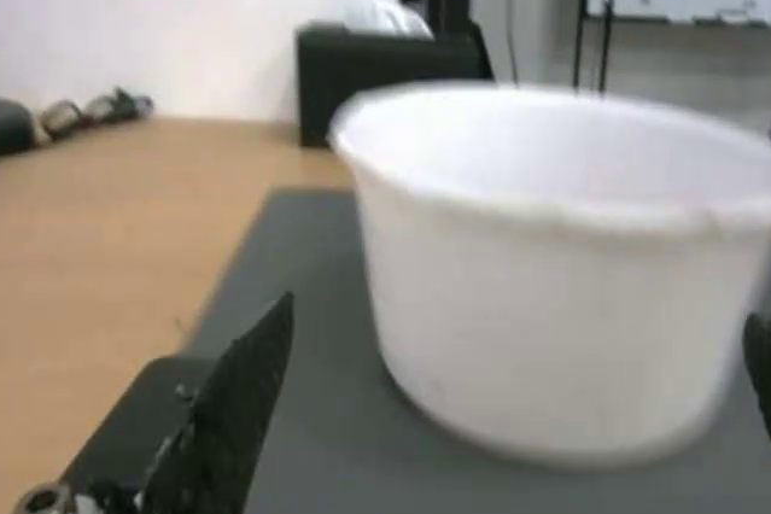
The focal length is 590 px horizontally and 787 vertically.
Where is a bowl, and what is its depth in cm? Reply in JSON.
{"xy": [570, 246], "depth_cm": 21.9}
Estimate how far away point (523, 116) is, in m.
0.402
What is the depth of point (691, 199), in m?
0.344
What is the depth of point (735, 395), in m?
0.307
